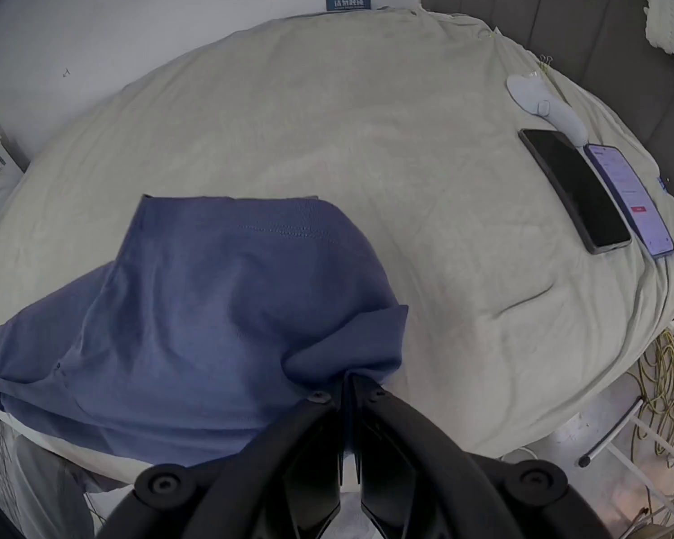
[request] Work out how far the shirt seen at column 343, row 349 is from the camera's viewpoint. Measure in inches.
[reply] 4.9 in.
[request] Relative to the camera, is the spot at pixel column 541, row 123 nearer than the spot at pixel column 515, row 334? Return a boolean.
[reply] False
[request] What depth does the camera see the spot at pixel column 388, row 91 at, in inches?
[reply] 9.5 in.
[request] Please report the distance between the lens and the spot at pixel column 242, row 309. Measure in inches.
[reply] 5.4 in.
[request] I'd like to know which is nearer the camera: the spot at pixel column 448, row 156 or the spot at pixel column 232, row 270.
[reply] The spot at pixel column 232, row 270.
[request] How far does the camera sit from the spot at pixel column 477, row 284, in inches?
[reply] 5.8 in.
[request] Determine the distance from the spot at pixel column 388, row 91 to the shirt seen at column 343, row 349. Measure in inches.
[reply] 10.9 in.
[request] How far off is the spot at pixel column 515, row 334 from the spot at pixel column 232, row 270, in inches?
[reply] 7.1 in.
